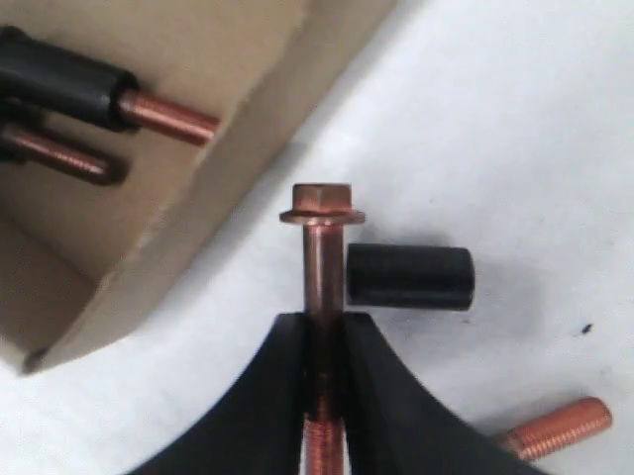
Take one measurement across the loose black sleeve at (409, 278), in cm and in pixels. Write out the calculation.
Real span ≈ 1.7 cm
Edge pixels: (409, 307), (411, 245)
Span in the image = √((411 - 409)² + (307 - 245)²) = 62 px
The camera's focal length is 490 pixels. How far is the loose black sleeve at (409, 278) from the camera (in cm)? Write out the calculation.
Depth = focal length · real span / span in the image = 490 · 1.7 / 62 = 13.4 cm
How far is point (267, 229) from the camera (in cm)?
15.0
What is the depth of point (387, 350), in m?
0.096
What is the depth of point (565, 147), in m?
0.148
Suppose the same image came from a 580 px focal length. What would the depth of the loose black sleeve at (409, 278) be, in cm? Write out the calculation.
Depth = focal length · real span / span in the image = 580 · 1.7 / 62 = 15.9 cm
